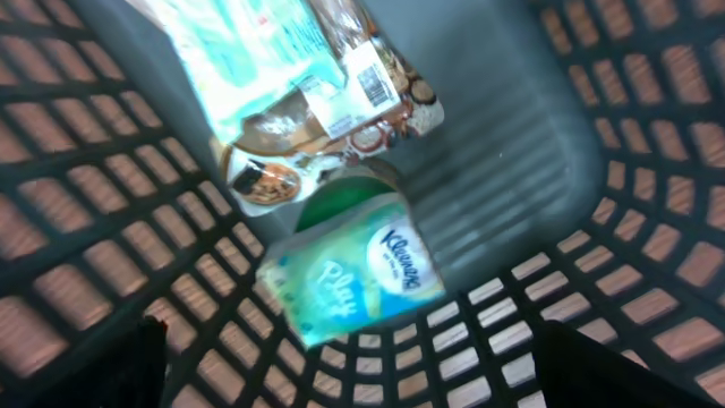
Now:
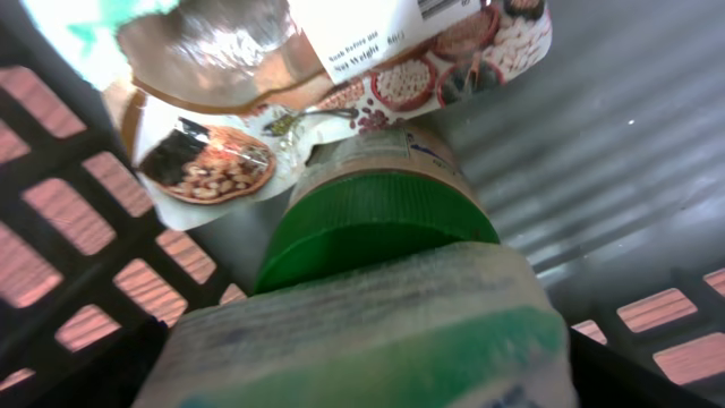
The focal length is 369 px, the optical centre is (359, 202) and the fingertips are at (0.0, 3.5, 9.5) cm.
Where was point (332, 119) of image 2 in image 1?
[330, 157]
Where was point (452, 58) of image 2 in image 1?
[391, 124]
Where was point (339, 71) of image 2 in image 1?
[333, 133]
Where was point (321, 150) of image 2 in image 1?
[325, 174]
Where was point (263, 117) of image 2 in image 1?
[295, 157]
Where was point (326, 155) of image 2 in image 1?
[328, 177]
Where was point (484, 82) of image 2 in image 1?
[409, 135]
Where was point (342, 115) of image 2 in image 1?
[335, 155]
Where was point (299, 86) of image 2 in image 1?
[313, 141]
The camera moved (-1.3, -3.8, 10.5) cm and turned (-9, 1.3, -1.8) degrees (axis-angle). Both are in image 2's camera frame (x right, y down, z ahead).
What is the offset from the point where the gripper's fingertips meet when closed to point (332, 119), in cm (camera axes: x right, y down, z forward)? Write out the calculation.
Same point in image 1: (330, 157)
Lens distortion: small
Without the rotation = (330, 157) rotated by (9, -1.3, 1.8) degrees = (323, 95)
Disparity in y = 95 - 119 = -24 px
Pixels from centre = 95 - 202 = -107 px
Depth = (focal length * move down - pixels from centre * move ahead) / disparity = (369 * (-3.8) - (-107) * 10.5) / (-24) = (-1402.2 - (-1123.5)) / (-24) = -278.7 / (-24) = 11.6 cm
Right of the camera = (x - centre x) * depth / focal length = (332 - 359) * 11.6 / 369 = -0.8 cm
Down from the camera = (y - centre y) * depth / focal length = (119 - 202) * 11.6 / 369 = -2.6 cm
From the fingertips = (right, down, depth) - fingertips = (-0.8, -2.6, 11.6) - (0.0, 3.5, 9.5) = (-0.8, -6.1, 2.1) cm
If I closed now, would that point be between the fingertips? no
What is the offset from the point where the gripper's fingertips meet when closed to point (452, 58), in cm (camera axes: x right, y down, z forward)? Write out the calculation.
Same point in image 1: (391, 124)
Lens distortion: small
Without the rotation = (391, 124) rotated by (9, -1.3, 1.8) degrees = (387, 62)
Disparity in x = 387 - 452 = -65 px
Pixels from centre = 387 - 359 = 28 px
Depth = (focal length * move right - pixels from centre * move ahead) / disparity = (369 * (-1.3) - 28 * 10.5) / (-65) = (-479.7 - 294) / (-65) = -773.7 / (-65) = 11.9 cm
Right of the camera = (x - centre x) * depth / focal length = (452 - 359) * 11.9 / 369 = 3.0 cm
Down from the camera = (y - centre y) * depth / focal length = (58 - 202) * 11.9 / 369 = -4.6 cm
From the fingertips = (right, down, depth) - fingertips = (3.0, -4.6, 11.9) - (0.0, 3.5, 9.5) = (3.0, -8.1, 2.4) cm
If I closed now, would that point be between the fingertips? no
